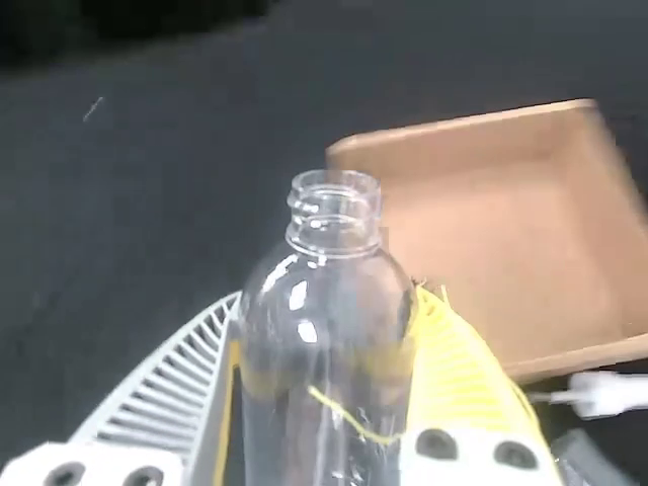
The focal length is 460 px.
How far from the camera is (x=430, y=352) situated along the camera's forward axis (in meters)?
0.10

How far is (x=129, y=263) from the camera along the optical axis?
1.060ft

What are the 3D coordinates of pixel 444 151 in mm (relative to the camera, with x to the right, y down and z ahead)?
(86, -55, 298)

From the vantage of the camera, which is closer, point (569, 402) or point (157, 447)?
point (157, 447)

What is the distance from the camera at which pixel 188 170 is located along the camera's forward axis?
0.36m

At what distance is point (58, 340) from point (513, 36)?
42.5cm

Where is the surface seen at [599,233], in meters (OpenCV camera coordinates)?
(0.174, -0.002, 0.281)

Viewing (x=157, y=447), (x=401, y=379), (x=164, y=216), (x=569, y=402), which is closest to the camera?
(x=157, y=447)

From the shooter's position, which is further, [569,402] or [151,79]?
[151,79]

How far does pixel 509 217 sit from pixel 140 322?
0.26m

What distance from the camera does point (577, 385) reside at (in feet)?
0.85

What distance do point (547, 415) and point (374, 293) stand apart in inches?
8.29

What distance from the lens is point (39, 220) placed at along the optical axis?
0.35 m

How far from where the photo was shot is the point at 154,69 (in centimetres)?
41.9

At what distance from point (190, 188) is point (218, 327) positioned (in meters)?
0.26

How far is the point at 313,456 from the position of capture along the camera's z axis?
0.343 feet

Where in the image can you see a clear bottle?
(334, 217)

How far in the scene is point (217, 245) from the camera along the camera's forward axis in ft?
1.06
